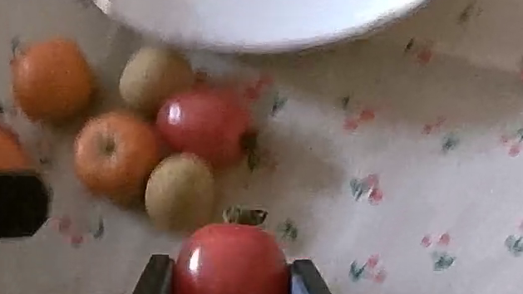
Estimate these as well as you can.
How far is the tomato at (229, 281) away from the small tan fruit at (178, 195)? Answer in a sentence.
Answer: The direct distance between the tomato at (229, 281) and the small tan fruit at (178, 195) works out to 8.1 cm.
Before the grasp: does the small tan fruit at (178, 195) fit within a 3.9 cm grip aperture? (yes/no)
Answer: yes
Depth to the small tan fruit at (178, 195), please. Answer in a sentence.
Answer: The z-distance from the camera to the small tan fruit at (178, 195) is 21.0 cm.
